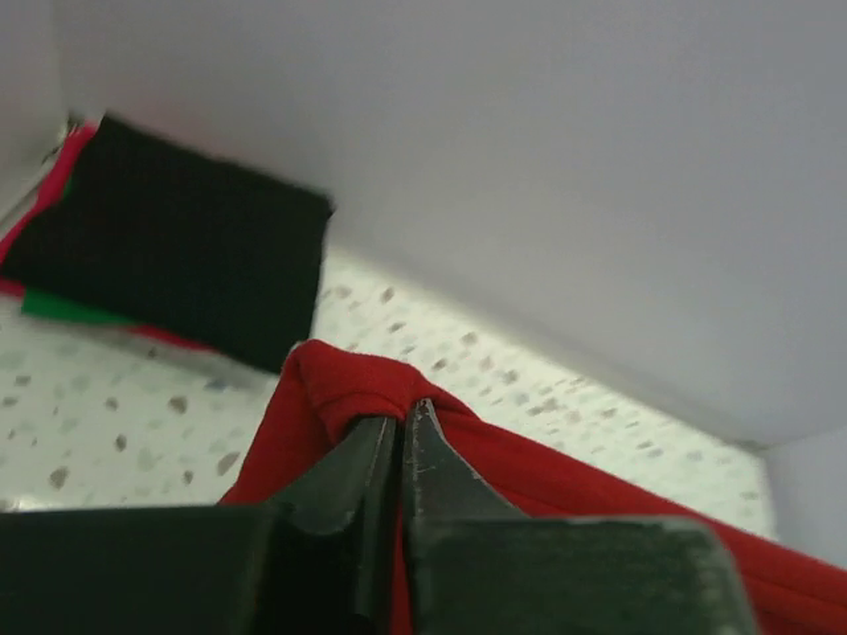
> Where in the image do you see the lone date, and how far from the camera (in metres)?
I can't tell, because I don't see any lone date.
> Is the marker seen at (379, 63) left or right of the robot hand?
I don't see any marker in this image.
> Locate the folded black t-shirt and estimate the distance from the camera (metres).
(172, 238), 0.48 meters
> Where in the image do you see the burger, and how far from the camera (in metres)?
No burger in view, so I can't say.
